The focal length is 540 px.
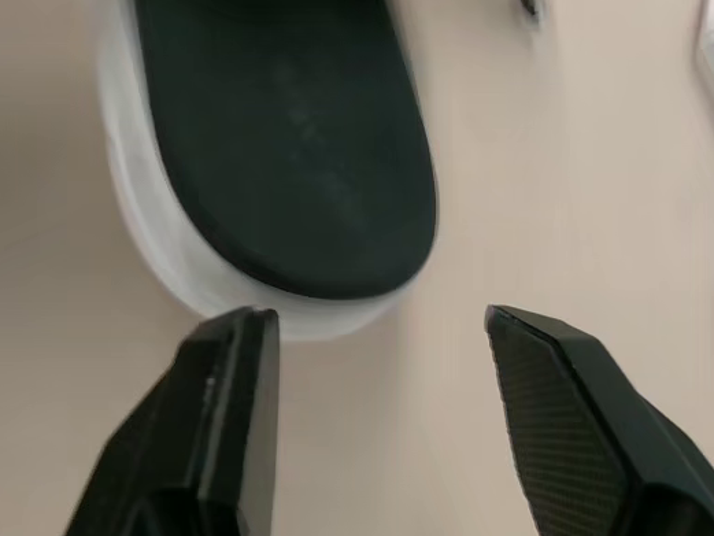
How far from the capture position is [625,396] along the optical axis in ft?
0.221

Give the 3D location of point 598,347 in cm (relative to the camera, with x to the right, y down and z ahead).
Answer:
(3.4, 1.1, 7.7)

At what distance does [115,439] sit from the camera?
0.062 meters

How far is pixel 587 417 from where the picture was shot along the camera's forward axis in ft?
0.214

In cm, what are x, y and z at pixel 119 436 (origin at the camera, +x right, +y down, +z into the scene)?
(-2.8, 2.0, 6.2)

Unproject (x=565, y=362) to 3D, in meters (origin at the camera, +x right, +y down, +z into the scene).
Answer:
(0.028, 0.013, 0.073)

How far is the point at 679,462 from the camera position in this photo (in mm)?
61

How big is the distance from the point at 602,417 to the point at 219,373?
4.7 cm

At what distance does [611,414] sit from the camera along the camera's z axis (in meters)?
0.064

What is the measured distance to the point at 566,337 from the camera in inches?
3.08

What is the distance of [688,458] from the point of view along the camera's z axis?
62 mm

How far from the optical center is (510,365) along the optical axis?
0.308ft

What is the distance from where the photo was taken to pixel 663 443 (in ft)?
0.205
